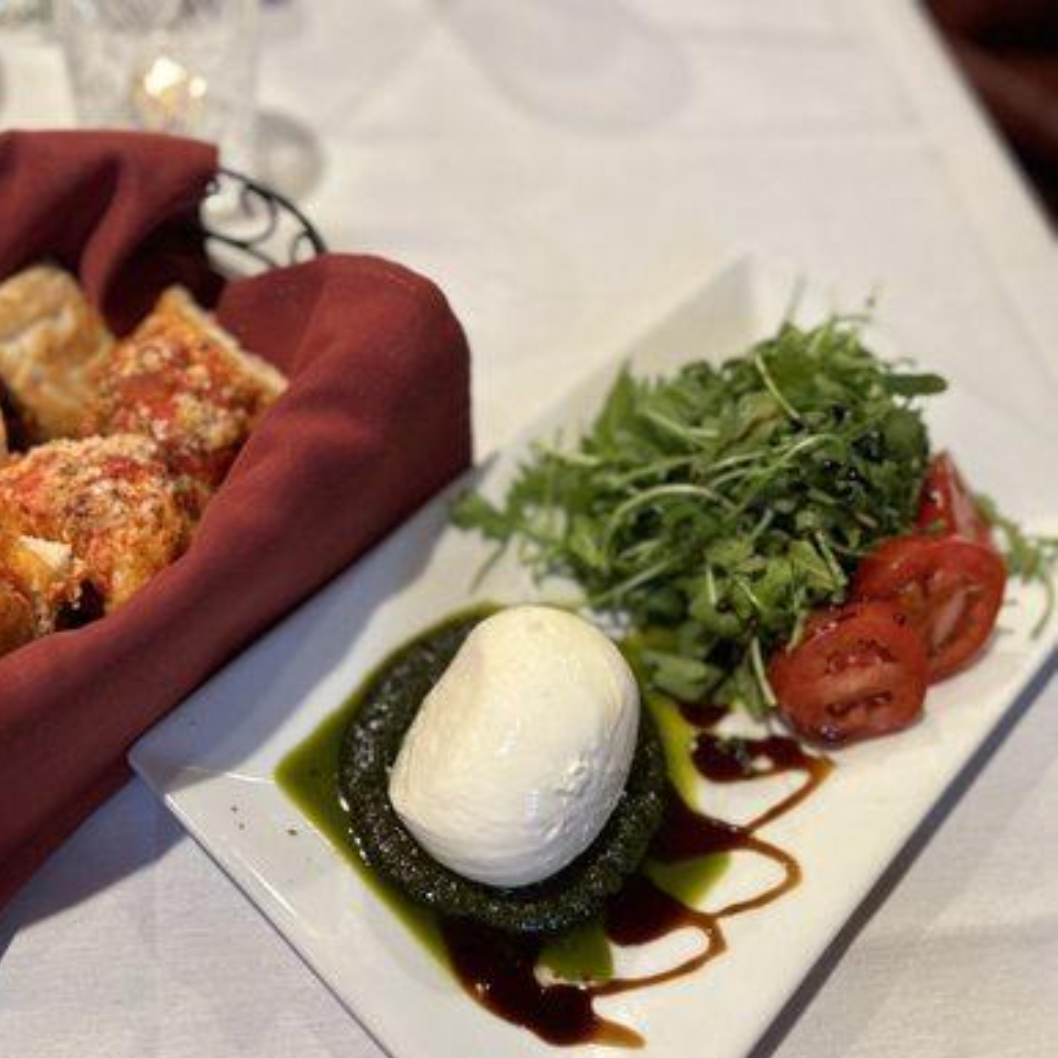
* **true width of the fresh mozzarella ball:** 61 millimeters
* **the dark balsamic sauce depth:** 547 millimeters
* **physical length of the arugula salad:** 183 millimeters
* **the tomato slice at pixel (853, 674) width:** 46 millimeters
